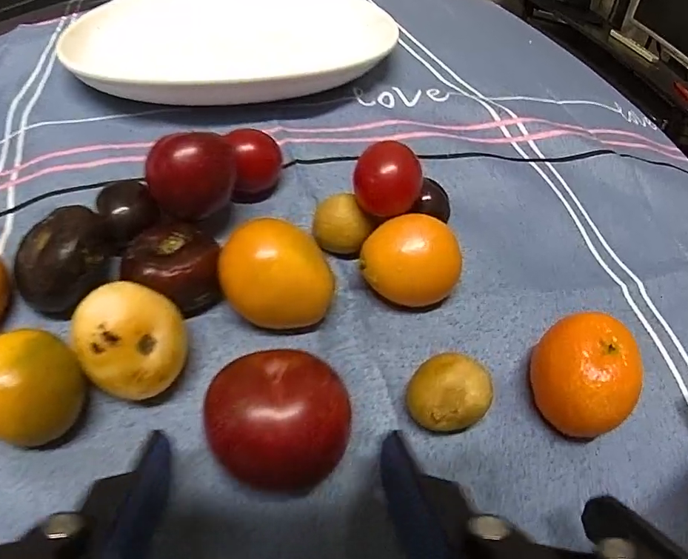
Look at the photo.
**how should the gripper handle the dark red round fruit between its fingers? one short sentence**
Close slowly with light force so the skin doesn't bruise or split.

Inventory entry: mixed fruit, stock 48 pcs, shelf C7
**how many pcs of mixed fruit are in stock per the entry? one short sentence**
The entry lists 48 pcs in stock.

**Which one is farther, camera-wise: the surface at (499, 336) or the white oval plate seen at (230, 38)?**
the white oval plate seen at (230, 38)

**How far off is the small brown fruit seen at (449, 391) from whoever took this picture? No need to be exact.**
roughly 14 cm

**Which is further off, the red apple seen at (278, 419) or the large mandarin seen at (587, 375)?**
the large mandarin

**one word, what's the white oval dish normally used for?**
serving

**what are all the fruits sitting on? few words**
on a blue cloth

